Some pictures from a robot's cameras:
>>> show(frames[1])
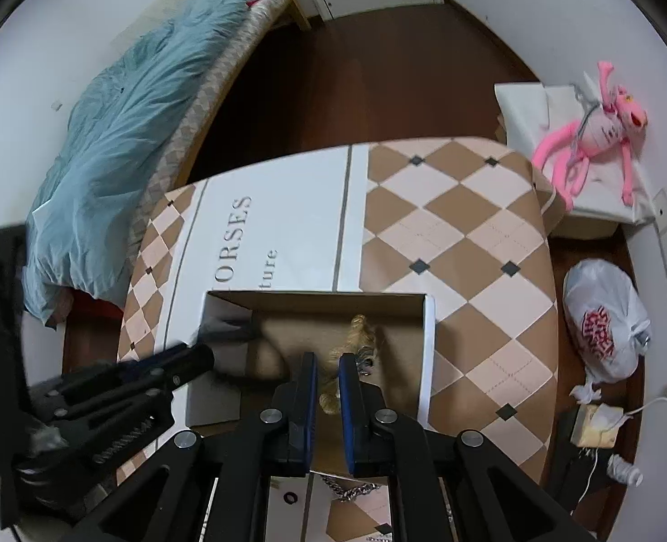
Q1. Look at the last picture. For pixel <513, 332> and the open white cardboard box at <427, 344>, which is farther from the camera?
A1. pixel <513, 332>

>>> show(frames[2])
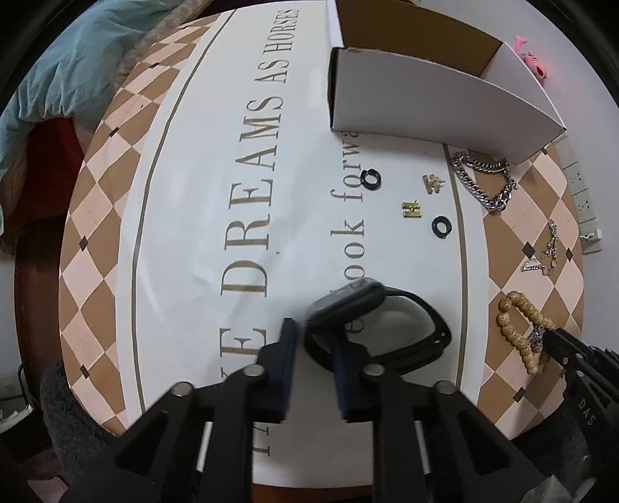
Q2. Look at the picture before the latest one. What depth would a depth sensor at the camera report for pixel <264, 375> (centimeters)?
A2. 24.9

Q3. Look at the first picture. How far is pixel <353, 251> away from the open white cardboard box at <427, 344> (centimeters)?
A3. 13.4

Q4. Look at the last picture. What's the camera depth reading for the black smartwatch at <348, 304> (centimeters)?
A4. 10.7

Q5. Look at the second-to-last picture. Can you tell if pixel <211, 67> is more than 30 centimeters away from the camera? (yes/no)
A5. Yes.

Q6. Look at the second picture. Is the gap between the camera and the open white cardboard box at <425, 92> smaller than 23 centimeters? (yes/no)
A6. Yes.

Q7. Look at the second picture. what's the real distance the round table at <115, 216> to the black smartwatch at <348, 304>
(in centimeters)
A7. 18.9

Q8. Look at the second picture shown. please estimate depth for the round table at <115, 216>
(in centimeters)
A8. 14.3

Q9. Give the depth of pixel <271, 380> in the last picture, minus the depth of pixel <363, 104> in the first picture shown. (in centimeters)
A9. -89.8

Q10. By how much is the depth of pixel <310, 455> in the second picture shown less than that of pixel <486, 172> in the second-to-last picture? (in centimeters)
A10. 12.7

